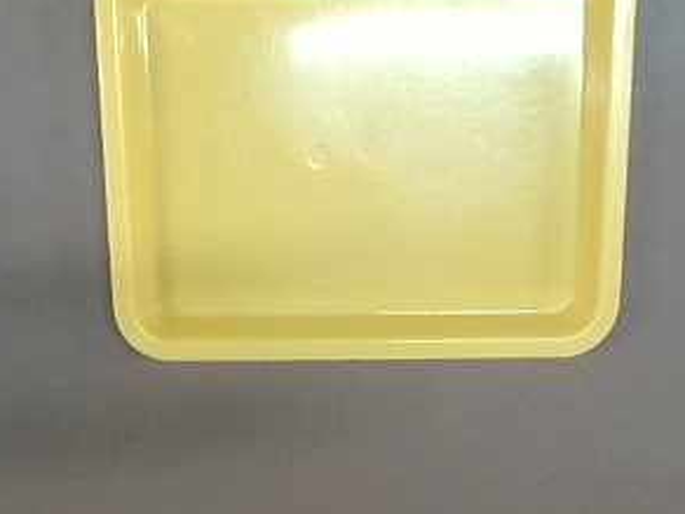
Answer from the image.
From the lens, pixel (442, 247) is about 61.8cm away.
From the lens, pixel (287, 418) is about 63.5cm away.
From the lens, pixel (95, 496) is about 64.6cm away.
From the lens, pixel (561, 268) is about 61.8cm away.
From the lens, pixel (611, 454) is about 63.6cm away.
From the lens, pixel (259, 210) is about 61.5cm away.
